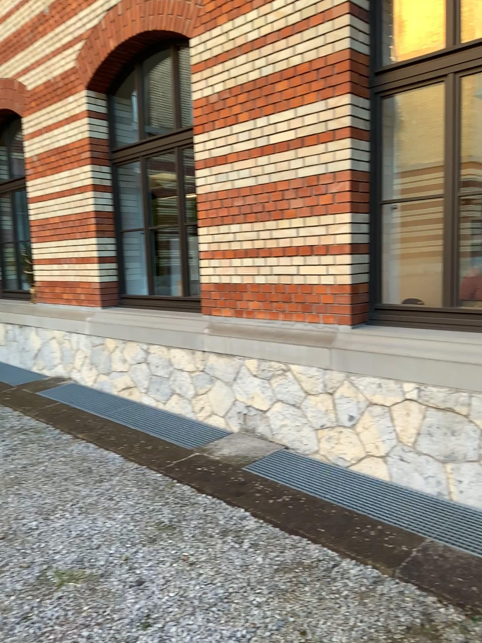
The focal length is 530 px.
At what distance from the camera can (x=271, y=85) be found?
3.97 metres

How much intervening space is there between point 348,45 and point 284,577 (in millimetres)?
3256

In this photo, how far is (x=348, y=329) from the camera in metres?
3.67

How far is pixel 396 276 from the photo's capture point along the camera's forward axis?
418 cm

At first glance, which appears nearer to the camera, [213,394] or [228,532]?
[228,532]

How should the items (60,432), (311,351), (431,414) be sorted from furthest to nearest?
(60,432) > (311,351) > (431,414)

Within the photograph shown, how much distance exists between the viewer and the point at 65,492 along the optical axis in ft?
11.3

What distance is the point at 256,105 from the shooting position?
409 cm

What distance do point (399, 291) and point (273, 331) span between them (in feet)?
3.40

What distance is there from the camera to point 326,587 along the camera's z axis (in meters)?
2.41

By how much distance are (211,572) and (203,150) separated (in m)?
3.33

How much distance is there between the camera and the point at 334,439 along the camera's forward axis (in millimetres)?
3789

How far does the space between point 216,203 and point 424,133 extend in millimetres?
1724

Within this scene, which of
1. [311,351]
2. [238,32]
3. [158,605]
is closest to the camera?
[158,605]

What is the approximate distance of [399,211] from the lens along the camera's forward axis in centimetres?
415

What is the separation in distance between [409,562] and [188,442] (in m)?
2.10

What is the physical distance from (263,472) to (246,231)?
74.1 inches

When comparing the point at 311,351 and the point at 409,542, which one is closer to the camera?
the point at 409,542

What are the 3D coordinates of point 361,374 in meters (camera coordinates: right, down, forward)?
(0.82, 0.40, 3.56)

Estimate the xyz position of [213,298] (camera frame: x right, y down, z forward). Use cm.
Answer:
(-23, -14, 466)

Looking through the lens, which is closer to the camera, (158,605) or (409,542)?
(158,605)

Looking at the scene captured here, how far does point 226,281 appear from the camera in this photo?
453 cm

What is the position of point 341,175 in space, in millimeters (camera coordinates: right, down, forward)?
(699, -954, 3656)
